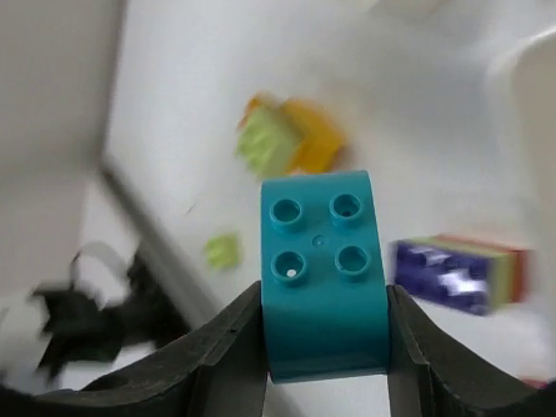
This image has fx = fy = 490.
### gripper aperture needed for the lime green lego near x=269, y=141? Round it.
4 cm

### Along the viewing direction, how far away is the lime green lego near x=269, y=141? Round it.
32 cm

